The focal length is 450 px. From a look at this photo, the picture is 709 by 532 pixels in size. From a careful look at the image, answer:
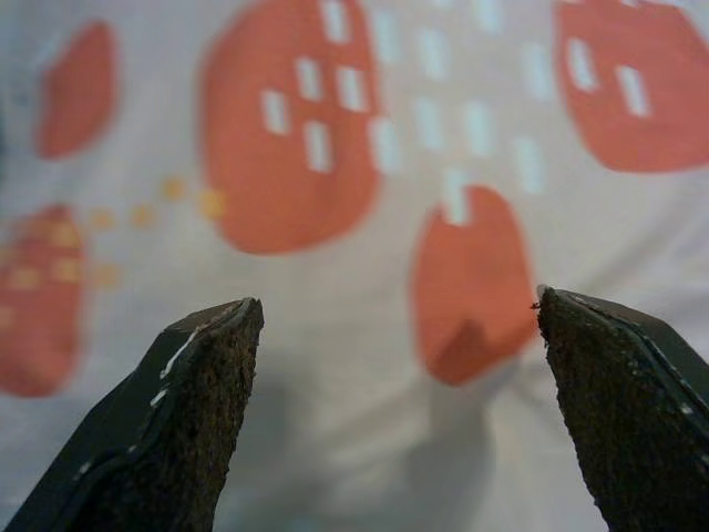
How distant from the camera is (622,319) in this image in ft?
0.249

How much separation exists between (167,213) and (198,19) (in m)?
0.076

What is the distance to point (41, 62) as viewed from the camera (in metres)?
0.201

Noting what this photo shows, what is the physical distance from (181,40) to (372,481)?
0.169 metres

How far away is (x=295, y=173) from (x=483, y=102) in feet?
0.206

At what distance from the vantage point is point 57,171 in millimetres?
176

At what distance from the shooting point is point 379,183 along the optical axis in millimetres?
140

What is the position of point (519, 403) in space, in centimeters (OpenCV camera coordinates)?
(4.7, 4.0, 13.2)

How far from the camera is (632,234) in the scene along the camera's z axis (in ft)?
0.431

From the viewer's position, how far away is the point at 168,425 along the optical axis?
0.063 metres

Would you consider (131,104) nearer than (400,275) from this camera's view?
No

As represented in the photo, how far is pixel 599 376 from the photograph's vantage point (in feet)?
0.256

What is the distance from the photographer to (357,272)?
139 mm

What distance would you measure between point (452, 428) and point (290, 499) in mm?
55

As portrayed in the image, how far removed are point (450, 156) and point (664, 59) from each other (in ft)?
0.258

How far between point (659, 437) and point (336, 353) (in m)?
0.089

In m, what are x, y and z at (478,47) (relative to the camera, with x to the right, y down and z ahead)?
(0.038, -0.070, 0.143)

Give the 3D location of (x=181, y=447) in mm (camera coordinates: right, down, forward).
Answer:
(-26, 27, 67)

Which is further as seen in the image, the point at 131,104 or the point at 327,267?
the point at 131,104

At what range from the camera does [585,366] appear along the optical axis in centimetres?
8.3
